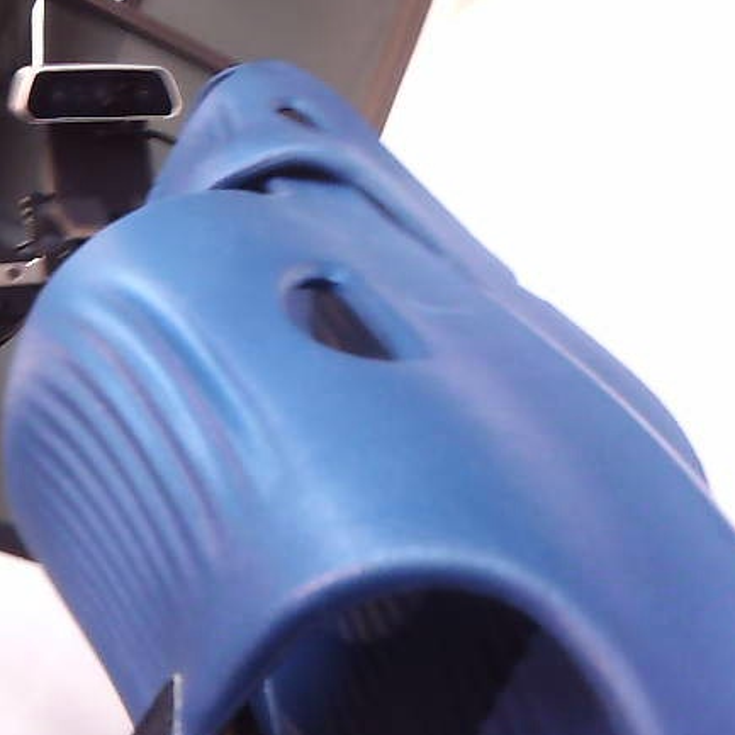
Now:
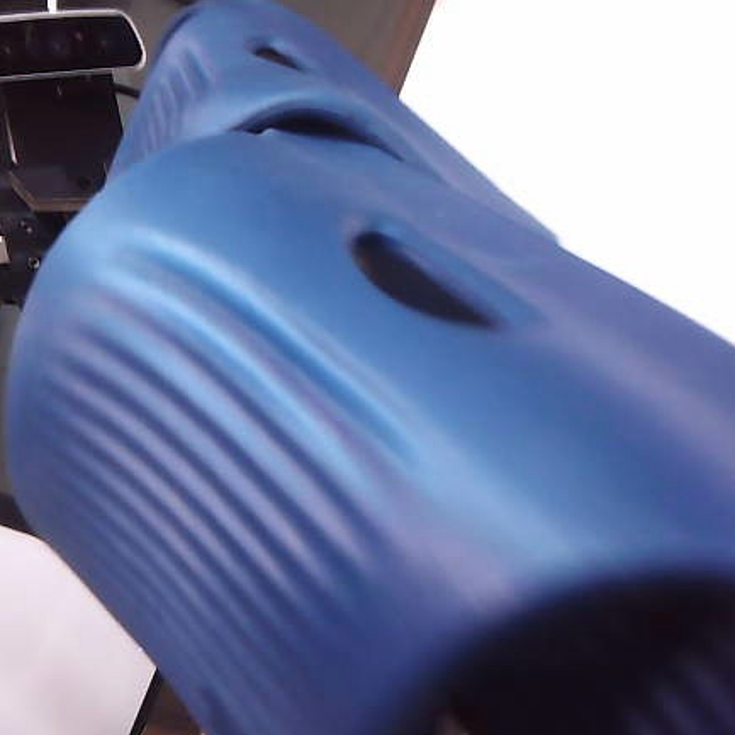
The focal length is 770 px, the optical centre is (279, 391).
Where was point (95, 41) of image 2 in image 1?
[133, 92]
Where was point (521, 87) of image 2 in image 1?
[498, 130]
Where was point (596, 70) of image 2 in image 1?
[565, 114]
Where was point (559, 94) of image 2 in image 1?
[532, 135]
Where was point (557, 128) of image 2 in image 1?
[531, 165]
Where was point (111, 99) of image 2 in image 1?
[145, 142]
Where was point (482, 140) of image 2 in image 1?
[464, 177]
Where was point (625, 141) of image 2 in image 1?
[592, 176]
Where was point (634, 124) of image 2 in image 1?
[599, 161]
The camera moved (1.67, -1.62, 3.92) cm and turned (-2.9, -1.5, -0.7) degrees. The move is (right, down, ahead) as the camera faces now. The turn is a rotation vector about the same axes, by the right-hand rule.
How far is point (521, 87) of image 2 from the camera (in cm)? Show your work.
Same point in image 1: (498, 130)
Lens distortion: small
With the camera's turn undone = (498, 130) rotated by (2.9, 1.5, 0.7) degrees = (528, 86)
Shift in x = 528 - 521 = 7 px, too small to triangulate
Estimated depth ~ 51.4 cm
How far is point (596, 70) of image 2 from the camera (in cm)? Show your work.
Same point in image 1: (565, 114)
Lens distortion: small
With the camera's turn undone = (565, 114) rotated by (2.9, 1.5, 0.7) degrees = (598, 70)
Shift in x = 598 - 596 = 2 px, too small to triangulate
Estimated depth ~ 42.9 cm
